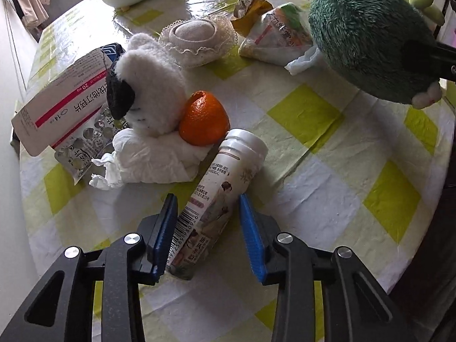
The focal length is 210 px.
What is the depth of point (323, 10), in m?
0.09
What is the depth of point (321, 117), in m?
0.16
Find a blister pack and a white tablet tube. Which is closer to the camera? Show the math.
Blister pack: pixel (89, 145), depth ≈ 17.6 cm
White tablet tube: pixel (223, 179), depth ≈ 12.0 cm
Compare the depths: 12.0 < 17.6
Answer: white tablet tube
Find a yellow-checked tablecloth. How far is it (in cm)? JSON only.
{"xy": [332, 165], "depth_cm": 14.0}
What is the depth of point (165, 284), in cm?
12.2
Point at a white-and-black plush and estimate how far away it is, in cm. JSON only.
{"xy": [146, 92], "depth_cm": 11.9}
